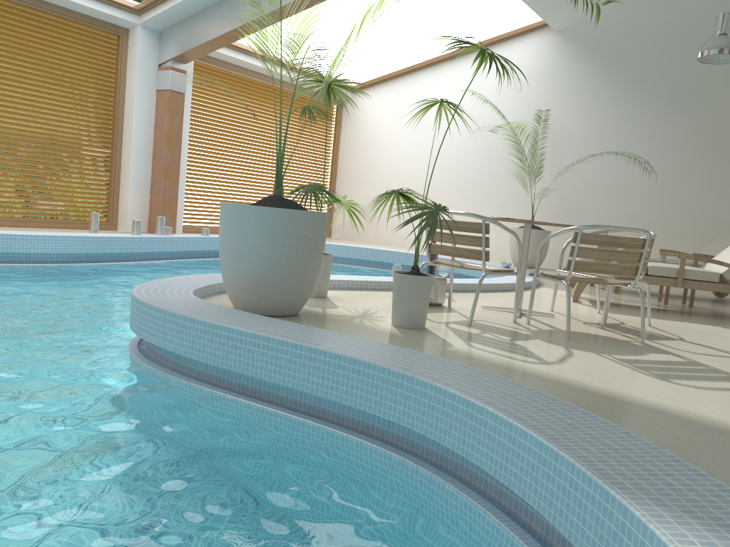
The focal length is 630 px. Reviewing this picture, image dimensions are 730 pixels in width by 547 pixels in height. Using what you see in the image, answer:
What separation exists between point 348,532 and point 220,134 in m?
10.4

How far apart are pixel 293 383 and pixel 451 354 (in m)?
0.86

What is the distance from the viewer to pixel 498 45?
38.5 feet

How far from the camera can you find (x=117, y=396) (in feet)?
9.33

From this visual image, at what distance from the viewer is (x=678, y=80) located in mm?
10045

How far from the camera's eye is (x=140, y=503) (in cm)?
190

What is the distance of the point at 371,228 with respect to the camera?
13.4m

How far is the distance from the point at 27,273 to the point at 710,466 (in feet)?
20.4

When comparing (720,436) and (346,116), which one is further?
(346,116)

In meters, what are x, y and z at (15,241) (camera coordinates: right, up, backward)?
(-3.72, 0.35, -6.73)

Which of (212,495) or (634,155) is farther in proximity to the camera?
(634,155)

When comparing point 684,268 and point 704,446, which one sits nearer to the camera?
point 704,446

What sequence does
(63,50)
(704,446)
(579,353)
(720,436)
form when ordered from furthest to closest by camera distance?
(63,50) → (579,353) → (720,436) → (704,446)

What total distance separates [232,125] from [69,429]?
9.86m

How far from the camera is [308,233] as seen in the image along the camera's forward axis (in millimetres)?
3660

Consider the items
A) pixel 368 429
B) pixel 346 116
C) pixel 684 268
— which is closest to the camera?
pixel 368 429

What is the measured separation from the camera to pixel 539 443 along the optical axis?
181 centimetres

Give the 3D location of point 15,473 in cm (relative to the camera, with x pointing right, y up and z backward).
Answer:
(-111, -64, -200)

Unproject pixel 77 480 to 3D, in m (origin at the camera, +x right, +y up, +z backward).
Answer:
(-0.91, -0.66, -2.00)

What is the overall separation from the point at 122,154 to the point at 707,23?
30.2ft

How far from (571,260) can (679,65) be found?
773 cm

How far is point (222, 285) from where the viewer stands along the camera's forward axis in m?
4.48

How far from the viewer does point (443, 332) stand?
379 cm
